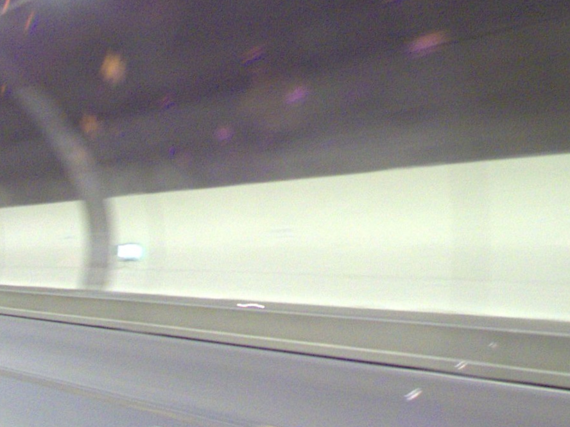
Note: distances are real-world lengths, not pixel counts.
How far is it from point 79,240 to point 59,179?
82.1 inches

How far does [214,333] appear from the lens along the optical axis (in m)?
9.64

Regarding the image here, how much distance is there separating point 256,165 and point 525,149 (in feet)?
21.6

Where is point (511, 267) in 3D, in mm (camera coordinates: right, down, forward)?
(4330, 1012, 12332)

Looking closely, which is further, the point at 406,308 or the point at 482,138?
the point at 406,308

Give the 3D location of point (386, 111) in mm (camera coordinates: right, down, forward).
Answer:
(2057, -2027, 13198)

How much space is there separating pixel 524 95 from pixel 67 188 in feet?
50.4

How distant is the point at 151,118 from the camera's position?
1719 centimetres

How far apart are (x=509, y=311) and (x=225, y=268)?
25.4 ft

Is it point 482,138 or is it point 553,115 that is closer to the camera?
point 553,115

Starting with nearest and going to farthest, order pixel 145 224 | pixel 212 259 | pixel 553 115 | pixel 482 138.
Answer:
pixel 553 115 → pixel 482 138 → pixel 212 259 → pixel 145 224

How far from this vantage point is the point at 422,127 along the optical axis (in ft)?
42.5

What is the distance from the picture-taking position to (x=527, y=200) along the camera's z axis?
1215cm

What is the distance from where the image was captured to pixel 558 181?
463 inches

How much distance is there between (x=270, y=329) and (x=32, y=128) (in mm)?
14775

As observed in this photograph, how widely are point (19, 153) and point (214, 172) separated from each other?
8.88 meters

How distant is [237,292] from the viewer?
657 inches

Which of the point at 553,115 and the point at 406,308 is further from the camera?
the point at 406,308

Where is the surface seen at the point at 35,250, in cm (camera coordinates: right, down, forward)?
(-933, 135, 2370)

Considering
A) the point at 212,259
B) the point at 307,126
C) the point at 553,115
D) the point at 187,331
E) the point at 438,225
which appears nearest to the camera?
the point at 187,331

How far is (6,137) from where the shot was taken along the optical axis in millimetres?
21765

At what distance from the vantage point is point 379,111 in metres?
13.3

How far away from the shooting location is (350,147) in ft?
46.4
